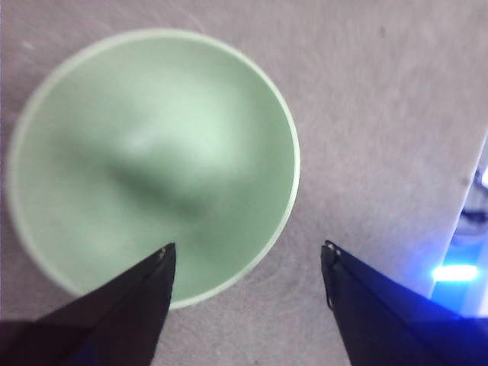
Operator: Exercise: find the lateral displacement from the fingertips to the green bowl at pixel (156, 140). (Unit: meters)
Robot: 0.073 m left, approximately.
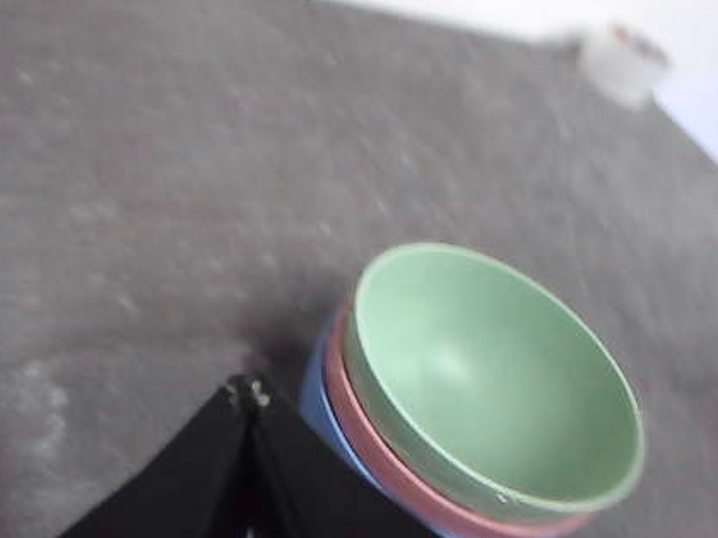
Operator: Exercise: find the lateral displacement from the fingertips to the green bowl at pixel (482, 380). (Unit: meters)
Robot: 0.136 m right, approximately.
